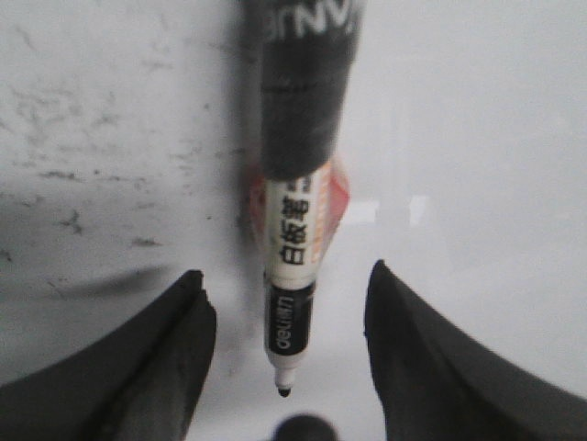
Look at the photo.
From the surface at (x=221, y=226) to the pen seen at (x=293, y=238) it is 0.04 metres.
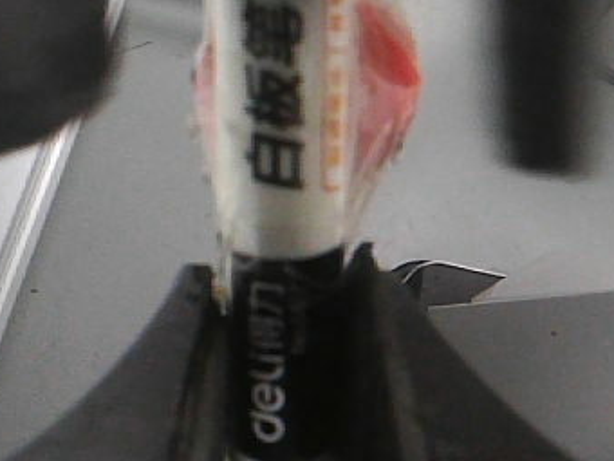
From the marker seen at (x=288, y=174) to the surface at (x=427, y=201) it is 1.09 metres.
